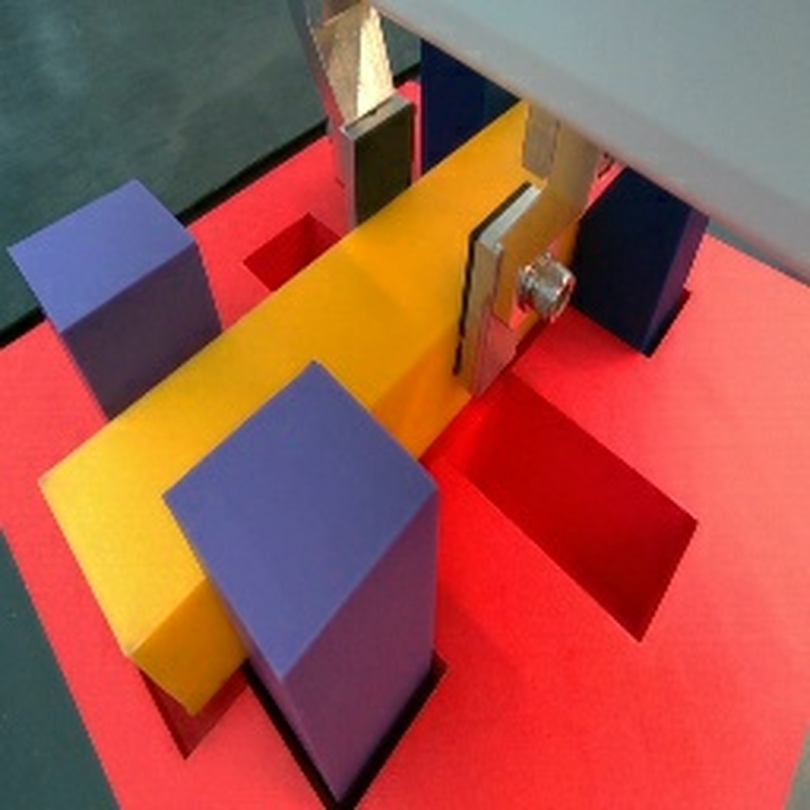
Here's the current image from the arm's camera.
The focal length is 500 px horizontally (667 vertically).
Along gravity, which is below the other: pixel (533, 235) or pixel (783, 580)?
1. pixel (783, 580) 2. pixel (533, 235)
1. pixel (783, 580)
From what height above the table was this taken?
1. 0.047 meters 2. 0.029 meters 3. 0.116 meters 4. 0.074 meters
3. 0.116 meters
